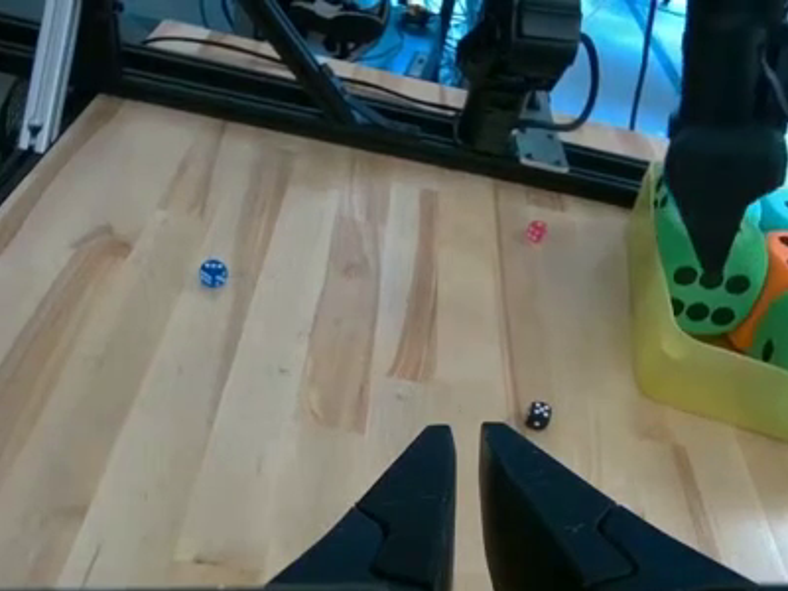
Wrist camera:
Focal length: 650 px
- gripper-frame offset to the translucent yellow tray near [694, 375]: right 183 millimeters, down 118 millimeters and forward 320 millimeters
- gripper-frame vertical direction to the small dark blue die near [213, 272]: down
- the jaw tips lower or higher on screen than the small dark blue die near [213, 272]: lower
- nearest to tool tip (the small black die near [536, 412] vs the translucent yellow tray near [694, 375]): the small black die
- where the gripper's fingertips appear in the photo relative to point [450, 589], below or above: above
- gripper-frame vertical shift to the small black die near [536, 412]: down 128 millimeters
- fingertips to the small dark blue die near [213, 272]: 372 millimeters
